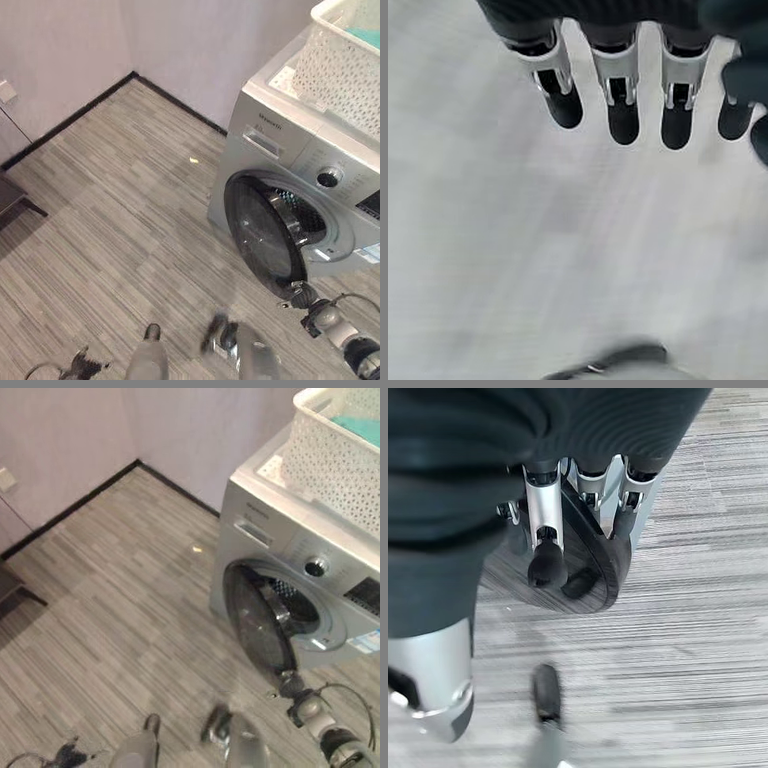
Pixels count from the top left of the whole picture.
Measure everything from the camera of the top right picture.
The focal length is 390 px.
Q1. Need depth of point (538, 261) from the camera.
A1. 61.6 cm

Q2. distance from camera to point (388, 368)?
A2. 58.2 cm

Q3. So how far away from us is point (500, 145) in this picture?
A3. 68.9 cm

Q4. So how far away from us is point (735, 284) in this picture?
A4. 55.6 cm

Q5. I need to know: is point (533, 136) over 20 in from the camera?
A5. yes

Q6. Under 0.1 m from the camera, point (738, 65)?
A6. yes

